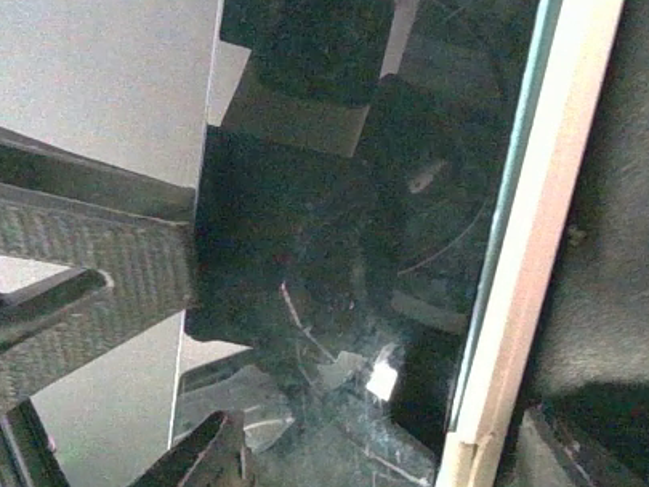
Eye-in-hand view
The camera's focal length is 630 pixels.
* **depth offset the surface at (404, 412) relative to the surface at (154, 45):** -10.2 cm
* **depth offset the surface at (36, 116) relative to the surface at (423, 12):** 22.0 cm
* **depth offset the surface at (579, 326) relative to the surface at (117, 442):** -14.9 cm
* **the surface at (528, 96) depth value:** 7.9 cm
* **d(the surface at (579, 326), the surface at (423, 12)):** 5.2 cm
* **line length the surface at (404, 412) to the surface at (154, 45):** 15.2 cm
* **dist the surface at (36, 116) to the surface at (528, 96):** 28.7 cm
